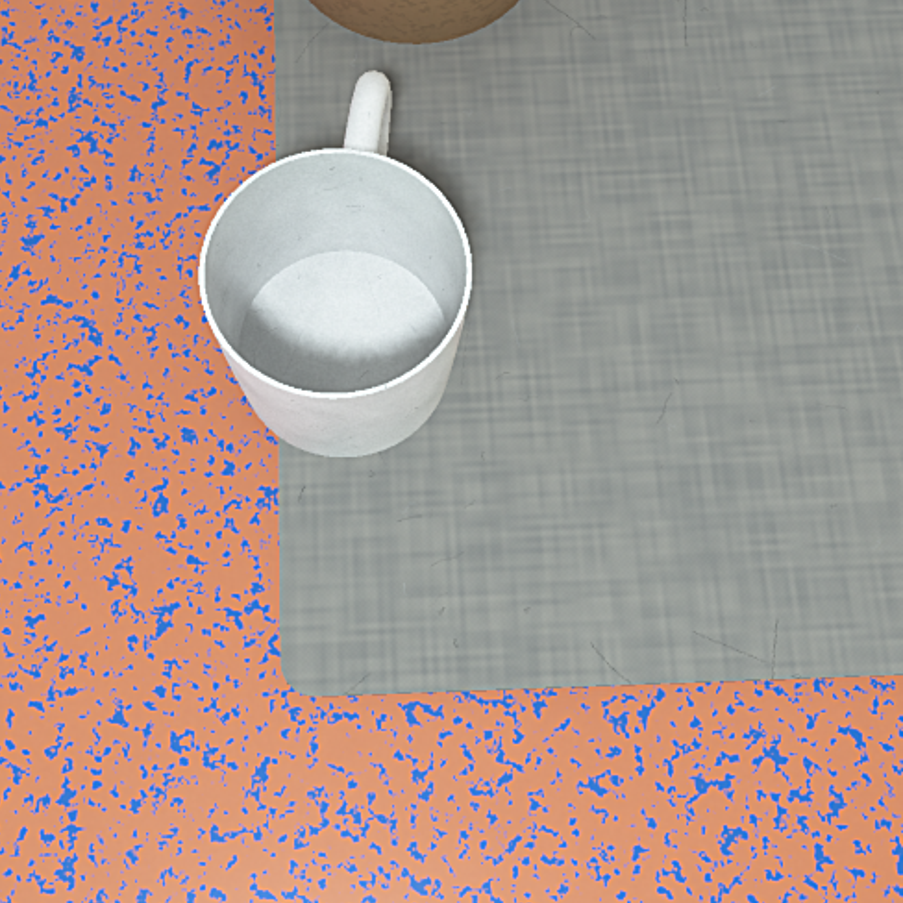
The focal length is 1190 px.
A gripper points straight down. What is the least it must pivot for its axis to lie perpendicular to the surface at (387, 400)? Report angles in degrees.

89°

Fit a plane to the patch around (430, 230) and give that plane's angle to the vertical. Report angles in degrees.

2°

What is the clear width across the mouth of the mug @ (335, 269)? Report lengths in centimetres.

7.1 cm

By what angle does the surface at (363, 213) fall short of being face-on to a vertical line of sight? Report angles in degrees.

88°

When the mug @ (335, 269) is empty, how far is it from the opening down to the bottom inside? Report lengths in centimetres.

5.7 cm

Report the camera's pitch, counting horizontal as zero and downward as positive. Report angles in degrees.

74°

